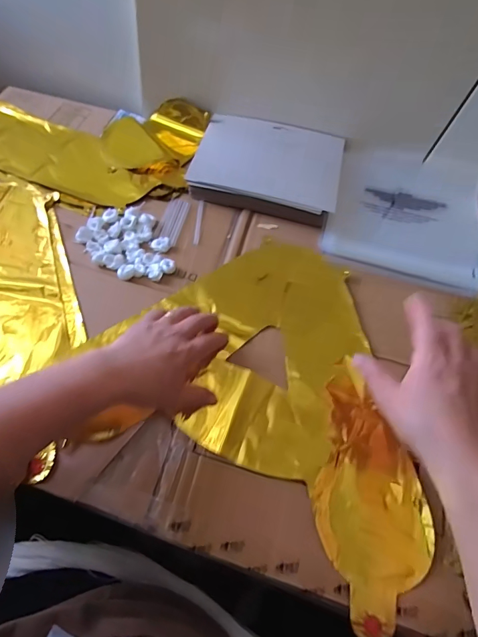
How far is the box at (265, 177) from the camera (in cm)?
55.4
